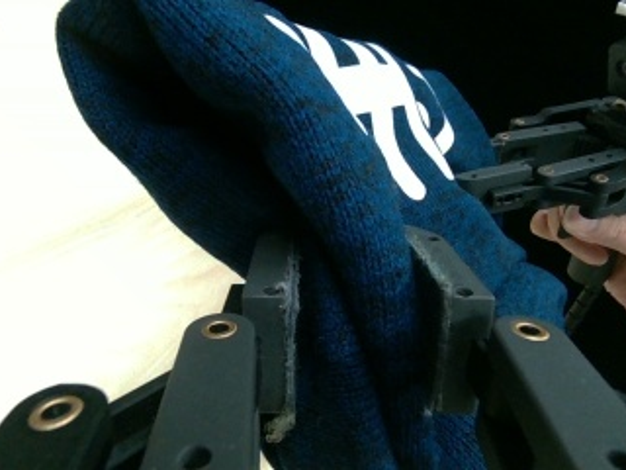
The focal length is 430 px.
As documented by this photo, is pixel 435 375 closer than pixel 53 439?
No

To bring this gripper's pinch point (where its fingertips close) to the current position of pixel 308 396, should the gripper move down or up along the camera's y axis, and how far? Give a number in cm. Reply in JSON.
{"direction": "down", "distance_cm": 2.7}

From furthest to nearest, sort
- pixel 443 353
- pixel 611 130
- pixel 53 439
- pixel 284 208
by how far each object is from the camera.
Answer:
1. pixel 611 130
2. pixel 284 208
3. pixel 443 353
4. pixel 53 439

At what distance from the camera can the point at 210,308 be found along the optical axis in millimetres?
270

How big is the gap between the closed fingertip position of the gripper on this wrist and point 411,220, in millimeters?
44

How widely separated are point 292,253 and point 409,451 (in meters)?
0.048

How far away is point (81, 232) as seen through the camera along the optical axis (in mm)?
256

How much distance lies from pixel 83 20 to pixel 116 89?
13 mm

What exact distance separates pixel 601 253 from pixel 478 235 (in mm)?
132

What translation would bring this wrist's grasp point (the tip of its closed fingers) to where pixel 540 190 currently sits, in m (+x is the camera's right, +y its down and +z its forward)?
(0.101, -0.029, 0.092)

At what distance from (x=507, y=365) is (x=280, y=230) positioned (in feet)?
0.181

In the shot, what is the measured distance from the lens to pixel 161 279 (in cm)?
26.5

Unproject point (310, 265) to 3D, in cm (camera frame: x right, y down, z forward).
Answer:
(-0.1, 0.7, 9.2)

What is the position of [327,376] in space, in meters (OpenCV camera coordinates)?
(0.003, 0.029, 0.088)

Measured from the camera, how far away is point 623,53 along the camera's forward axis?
0.706ft

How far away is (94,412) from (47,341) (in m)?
0.189

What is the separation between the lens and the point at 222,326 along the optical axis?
0.231 ft

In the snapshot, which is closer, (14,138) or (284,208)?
(284,208)

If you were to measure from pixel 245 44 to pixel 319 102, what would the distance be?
17 mm

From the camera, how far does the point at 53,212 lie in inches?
10.02

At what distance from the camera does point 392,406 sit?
8.7cm

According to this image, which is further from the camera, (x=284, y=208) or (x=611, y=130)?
(x=611, y=130)

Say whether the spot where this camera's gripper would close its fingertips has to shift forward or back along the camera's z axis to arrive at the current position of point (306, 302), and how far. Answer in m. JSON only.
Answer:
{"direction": "back", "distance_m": 0.022}

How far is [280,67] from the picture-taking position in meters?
0.078

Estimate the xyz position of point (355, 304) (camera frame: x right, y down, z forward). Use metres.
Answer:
(0.008, 0.014, 0.085)

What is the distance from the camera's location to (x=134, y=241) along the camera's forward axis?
271mm

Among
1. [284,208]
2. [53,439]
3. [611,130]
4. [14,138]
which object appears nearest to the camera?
[53,439]
